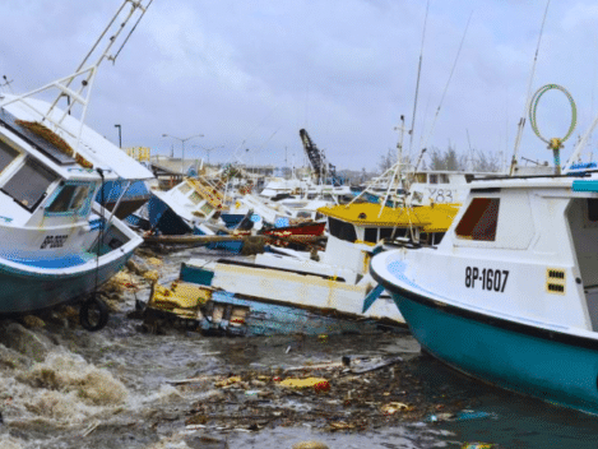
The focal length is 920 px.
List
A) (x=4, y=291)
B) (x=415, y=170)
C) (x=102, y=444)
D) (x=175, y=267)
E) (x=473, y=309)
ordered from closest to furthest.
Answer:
(x=102, y=444) < (x=473, y=309) < (x=4, y=291) < (x=415, y=170) < (x=175, y=267)

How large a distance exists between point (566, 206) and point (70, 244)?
9062mm

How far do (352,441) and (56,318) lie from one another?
8.36 metres

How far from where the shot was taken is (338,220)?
22004mm

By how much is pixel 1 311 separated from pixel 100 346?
1990 mm

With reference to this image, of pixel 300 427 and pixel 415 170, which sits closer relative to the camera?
pixel 300 427

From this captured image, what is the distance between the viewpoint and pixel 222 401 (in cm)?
1149

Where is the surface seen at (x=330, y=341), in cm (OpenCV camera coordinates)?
(56, 207, 1628)

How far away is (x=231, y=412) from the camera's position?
10917 millimetres

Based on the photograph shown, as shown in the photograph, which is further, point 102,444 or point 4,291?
point 4,291

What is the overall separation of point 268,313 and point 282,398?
16.5ft

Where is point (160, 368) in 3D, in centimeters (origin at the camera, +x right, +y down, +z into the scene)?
(-213, 220, 1400)

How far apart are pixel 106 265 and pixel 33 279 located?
124 inches

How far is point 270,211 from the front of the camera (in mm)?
45680

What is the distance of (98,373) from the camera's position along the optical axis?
12.6m

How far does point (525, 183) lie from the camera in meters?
11.1

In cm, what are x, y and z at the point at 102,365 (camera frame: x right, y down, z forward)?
(-300, 215, 1390)

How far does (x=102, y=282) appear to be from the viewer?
58.1 feet

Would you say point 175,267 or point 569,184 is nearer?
point 569,184

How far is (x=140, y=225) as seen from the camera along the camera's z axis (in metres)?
40.4

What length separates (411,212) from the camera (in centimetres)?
2045

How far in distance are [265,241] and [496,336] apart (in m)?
25.3

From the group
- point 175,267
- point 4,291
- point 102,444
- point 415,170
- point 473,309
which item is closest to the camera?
point 102,444
